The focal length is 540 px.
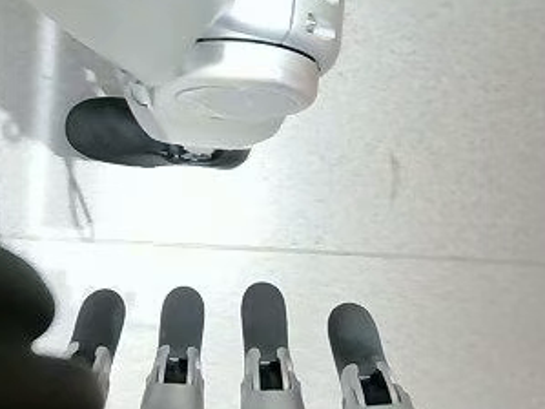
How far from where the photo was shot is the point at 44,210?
0.451 metres

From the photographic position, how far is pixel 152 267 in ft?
1.557

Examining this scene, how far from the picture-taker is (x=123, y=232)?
467 mm

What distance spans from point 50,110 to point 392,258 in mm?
334

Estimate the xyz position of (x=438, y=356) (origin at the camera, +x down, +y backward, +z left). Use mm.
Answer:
(145, -536, -155)

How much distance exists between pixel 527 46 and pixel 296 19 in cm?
37.4

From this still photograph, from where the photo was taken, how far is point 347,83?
497mm

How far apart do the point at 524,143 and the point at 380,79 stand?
0.478ft

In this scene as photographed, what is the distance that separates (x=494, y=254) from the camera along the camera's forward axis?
0.537 m

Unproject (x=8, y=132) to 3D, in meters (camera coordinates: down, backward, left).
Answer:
(-0.062, -0.440, 0.225)

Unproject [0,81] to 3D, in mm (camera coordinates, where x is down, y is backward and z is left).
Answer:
(-104, -435, 228)

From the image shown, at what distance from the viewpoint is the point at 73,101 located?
17.67 inches

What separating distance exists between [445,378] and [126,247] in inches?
12.88

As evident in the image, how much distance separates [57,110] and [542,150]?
0.435 metres

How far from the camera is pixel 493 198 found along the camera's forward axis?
0.532 metres

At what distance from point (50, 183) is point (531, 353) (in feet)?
1.563

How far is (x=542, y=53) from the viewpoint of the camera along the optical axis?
1.734 ft

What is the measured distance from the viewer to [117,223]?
1.526 ft
